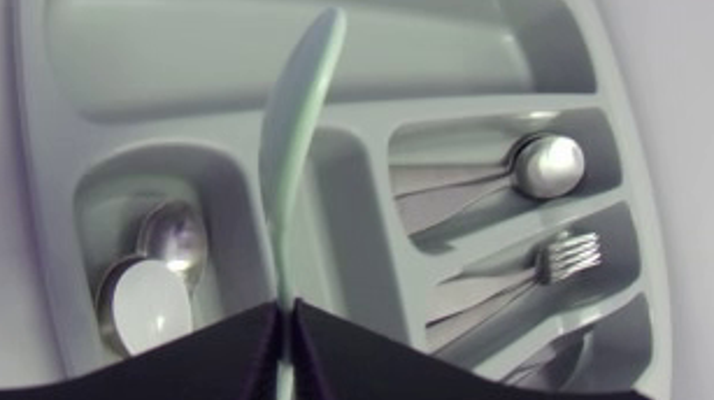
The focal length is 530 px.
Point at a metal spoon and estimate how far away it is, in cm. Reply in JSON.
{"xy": [170, 233], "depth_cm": 17.7}
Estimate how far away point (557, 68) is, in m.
0.346
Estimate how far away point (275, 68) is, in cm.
23.9
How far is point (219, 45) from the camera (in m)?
0.225
